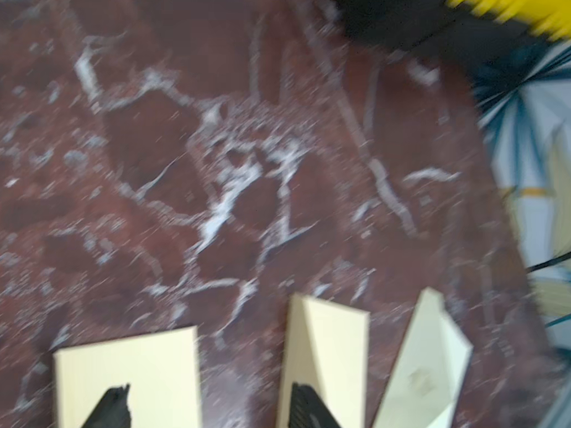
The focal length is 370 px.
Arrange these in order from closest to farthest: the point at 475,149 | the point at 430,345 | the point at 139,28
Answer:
the point at 139,28, the point at 430,345, the point at 475,149

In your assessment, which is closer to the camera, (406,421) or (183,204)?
(183,204)

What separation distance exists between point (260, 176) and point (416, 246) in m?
0.255

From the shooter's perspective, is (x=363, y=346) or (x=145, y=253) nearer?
(x=145, y=253)

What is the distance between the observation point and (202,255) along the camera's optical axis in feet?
1.084

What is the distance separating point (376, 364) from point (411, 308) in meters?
0.092

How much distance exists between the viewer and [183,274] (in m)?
0.316

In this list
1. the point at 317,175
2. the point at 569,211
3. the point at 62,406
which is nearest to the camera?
the point at 62,406

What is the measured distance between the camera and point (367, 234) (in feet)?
1.573

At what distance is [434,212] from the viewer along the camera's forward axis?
1.891ft

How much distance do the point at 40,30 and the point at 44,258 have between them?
0.175m

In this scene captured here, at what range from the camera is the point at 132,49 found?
313 millimetres

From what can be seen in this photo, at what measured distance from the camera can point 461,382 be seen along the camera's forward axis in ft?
1.802

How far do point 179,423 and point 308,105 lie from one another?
1.105ft

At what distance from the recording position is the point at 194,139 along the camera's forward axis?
343 mm

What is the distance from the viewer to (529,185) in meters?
0.762

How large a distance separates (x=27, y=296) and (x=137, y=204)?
0.105m

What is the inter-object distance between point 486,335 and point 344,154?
1.085ft

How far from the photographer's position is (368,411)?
434 mm

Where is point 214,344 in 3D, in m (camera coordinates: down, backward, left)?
(0.106, -0.326, 0.064)

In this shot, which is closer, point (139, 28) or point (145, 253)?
point (145, 253)

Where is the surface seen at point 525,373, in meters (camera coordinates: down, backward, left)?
(0.218, -0.653, -0.342)

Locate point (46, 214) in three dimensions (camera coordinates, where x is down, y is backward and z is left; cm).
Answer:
(0.1, -25.0, 17.9)
